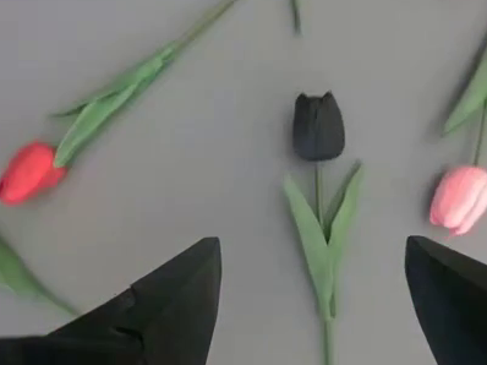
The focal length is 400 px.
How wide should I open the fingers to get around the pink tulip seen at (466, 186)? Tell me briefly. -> Something like 1.3 inches.
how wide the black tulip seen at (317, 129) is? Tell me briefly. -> 1.3 inches or so.
